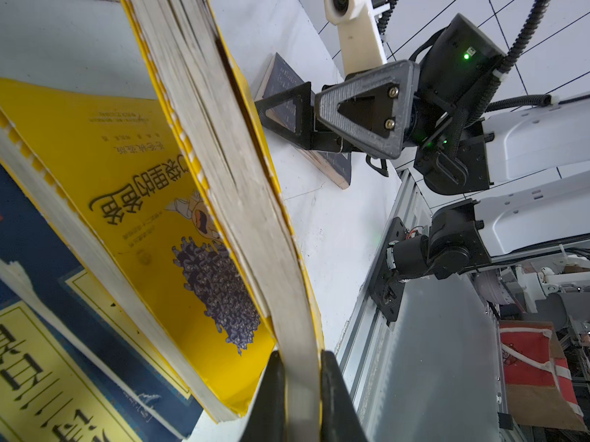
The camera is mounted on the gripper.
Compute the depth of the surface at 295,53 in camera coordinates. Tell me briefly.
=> 0.438 metres from the camera.
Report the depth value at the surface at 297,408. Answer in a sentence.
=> Its depth is about 0.072 metres.
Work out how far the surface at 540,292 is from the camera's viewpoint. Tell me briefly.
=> Approximately 1.014 metres.
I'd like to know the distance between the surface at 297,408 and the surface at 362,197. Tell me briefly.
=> ~0.407 metres
